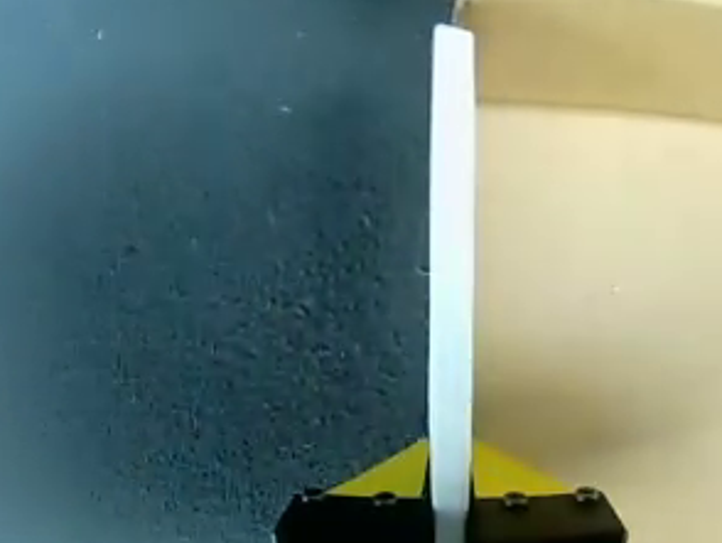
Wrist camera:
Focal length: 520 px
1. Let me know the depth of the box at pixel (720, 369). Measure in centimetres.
10.3 centimetres
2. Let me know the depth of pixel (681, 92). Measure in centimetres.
9.8 centimetres
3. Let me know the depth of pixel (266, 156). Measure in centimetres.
11.9 centimetres
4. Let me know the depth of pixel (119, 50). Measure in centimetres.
12.5 centimetres
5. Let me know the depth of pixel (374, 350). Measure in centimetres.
11.7 centimetres
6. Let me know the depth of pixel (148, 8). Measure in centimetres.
12.2 centimetres
